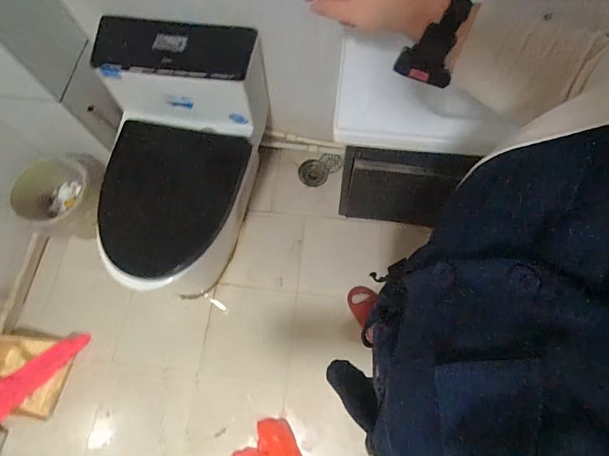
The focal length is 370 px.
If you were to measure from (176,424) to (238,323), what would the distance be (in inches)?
13.86

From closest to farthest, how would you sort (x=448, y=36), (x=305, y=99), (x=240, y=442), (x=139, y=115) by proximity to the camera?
(x=448, y=36), (x=139, y=115), (x=240, y=442), (x=305, y=99)

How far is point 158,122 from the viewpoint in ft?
3.62

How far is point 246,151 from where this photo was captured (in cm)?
106.4

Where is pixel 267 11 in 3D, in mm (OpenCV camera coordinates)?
(-101, -592, 979)

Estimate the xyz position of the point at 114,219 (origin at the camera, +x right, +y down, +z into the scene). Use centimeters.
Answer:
(-53.3, -2.7, 105.2)

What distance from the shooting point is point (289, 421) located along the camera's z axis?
122.1 cm

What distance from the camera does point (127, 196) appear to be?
41.05 inches

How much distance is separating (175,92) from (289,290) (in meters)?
0.75

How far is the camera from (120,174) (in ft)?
3.32

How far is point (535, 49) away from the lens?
36.3 cm

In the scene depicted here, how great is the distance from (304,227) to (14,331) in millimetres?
1004

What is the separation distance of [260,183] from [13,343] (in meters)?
0.97

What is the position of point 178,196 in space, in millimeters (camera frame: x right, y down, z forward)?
(-370, -97, 1094)

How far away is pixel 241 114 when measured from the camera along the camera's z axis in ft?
3.48

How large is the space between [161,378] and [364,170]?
1.01 meters

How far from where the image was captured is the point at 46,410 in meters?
1.21

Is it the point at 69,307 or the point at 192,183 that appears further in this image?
the point at 69,307

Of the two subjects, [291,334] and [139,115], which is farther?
[291,334]

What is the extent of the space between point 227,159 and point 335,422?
89.3 centimetres

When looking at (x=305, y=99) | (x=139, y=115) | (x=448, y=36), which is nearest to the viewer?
(x=448, y=36)

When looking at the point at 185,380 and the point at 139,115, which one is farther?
the point at 185,380

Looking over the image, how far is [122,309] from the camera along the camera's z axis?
1336mm
